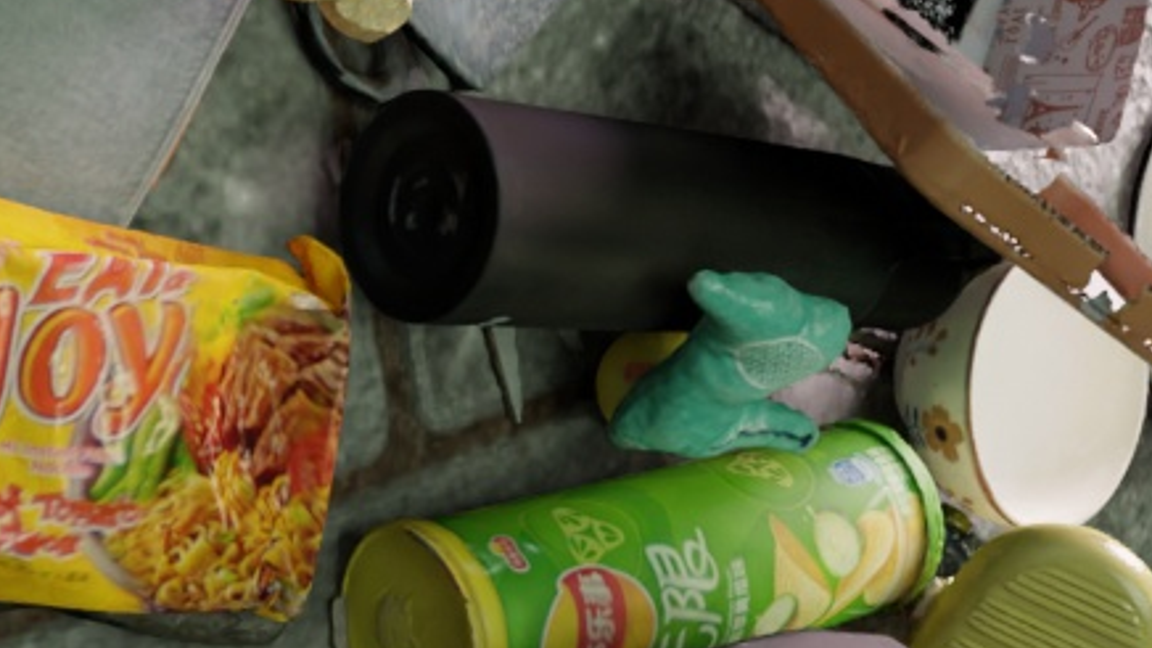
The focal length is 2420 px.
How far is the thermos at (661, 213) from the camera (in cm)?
77.9
